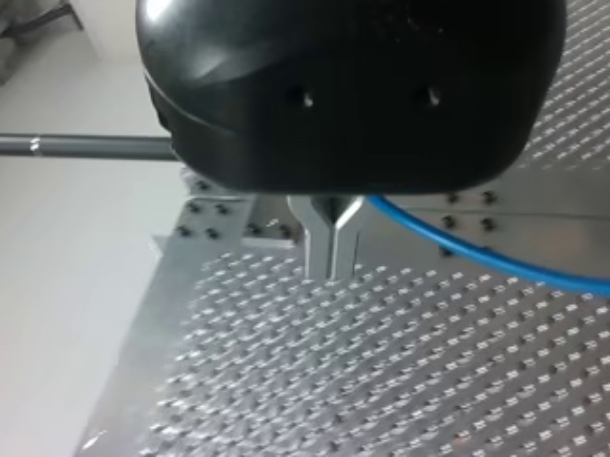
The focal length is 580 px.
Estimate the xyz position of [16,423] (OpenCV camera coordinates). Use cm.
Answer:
(-62.5, 42.3, 122.6)

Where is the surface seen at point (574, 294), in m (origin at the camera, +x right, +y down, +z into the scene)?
(0.198, 0.049, 0.434)

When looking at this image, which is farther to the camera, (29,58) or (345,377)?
(29,58)

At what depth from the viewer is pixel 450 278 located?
46.1 cm

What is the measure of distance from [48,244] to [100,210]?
16.6 centimetres

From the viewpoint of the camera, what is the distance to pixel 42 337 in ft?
4.474

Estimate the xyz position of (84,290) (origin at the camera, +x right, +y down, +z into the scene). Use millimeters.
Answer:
(-556, 156, 1443)

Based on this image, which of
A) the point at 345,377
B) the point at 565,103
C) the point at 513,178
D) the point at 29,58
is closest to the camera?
the point at 345,377

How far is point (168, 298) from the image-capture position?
1.634ft

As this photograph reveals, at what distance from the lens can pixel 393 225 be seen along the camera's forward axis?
0.506 meters

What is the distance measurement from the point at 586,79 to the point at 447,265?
0.262 metres

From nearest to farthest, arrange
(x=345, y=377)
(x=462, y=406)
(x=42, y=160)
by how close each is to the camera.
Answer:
1. (x=462, y=406)
2. (x=345, y=377)
3. (x=42, y=160)

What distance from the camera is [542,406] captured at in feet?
1.263

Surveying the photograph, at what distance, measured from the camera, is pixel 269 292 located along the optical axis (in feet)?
1.586

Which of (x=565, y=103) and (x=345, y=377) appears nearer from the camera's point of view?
(x=345, y=377)

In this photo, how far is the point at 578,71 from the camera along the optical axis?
1.937 feet

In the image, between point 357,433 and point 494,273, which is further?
point 494,273

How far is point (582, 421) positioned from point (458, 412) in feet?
0.249

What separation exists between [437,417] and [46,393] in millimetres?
1119

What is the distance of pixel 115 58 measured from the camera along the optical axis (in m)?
2.051

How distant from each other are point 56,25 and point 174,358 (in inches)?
90.53

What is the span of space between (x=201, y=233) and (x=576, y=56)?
0.418 metres

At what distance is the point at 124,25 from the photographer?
6.301 ft
